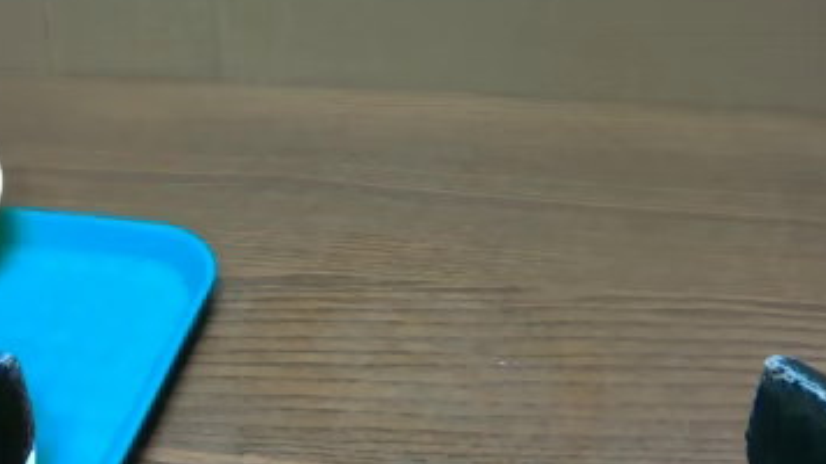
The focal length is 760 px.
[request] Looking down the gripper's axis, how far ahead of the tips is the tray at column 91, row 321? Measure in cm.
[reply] Roughly 21.4 cm ahead of the tips.
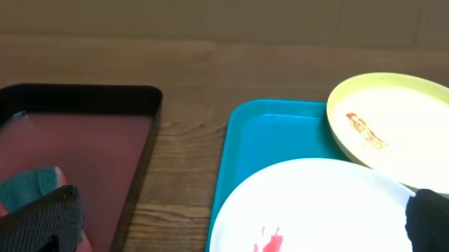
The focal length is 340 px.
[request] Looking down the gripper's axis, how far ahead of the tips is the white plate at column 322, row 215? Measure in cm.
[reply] Roughly 13.7 cm ahead of the tips.
